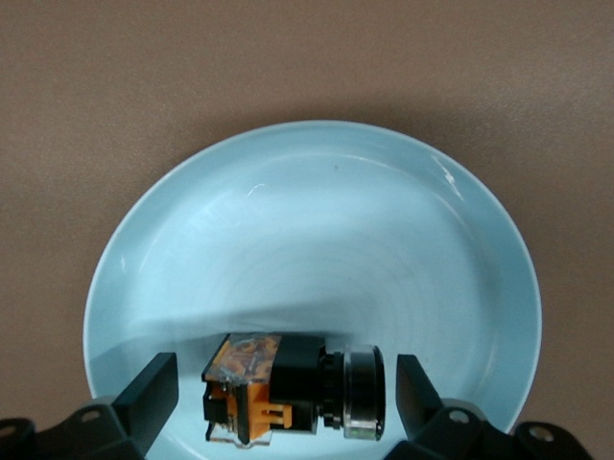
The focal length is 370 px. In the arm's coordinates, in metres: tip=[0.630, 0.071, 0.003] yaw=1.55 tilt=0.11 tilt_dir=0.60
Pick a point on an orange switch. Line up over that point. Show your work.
Orange switch: pixel (289, 388)
Spot straight below the gripper: (286, 374)
Error right in the picture ≈ 0.002 m
Error up in the picture ≈ 0.013 m (measured parallel to the ground, though from here the point appears below the landing spot)
Picture right, in the arm's axes = (cos(yaw), sin(yaw)) = (cos(1.55), sin(1.55)) = (0.021, 1.000)
Picture up, in the arm's axes = (-sin(yaw), cos(yaw)) = (-1.000, 0.021)
Move = error right × picture right + error up × picture up = 0.002 × (0.021, 1.000) + 0.013 × (-1.000, 0.021) = (-0.013, 0.002) m
Goal = tip + move = (0.630, 0.071) + (-0.013, 0.002) = (0.617, 0.073) m
Length of the move = √((-0.013)² + 0.002²) = 0.013 m
Already lined up (within 0.02 m)? 0.013 < 0.02, so yes
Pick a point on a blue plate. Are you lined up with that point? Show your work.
Blue plate: pixel (317, 220)
Spot straight below the gripper: (286, 374)
Error right in the picture ≈ 0.015 m
Error up in the picture ≈ 0.069 m
Picture right, in the arm's axes = (cos(yaw), sin(yaw)) = (cos(1.55), sin(1.55)) = (0.021, 1.000)
Picture up, in the arm's axes = (-sin(yaw), cos(yaw)) = (-1.000, 0.021)
Move = error right × picture right + error up × picture up = 0.015 × (0.021, 1.000) + 0.069 × (-1.000, 0.021) = (-0.069, 0.016) m
Goal = tip + move = (0.630, 0.071) + (-0.069, 0.016) = (0.561, 0.087) m
Length of the move = √((-0.069)² + 0.016²) = 0.071 m
Lined up (within 0.02 m)? 0.071 ≥ 0.02, so no
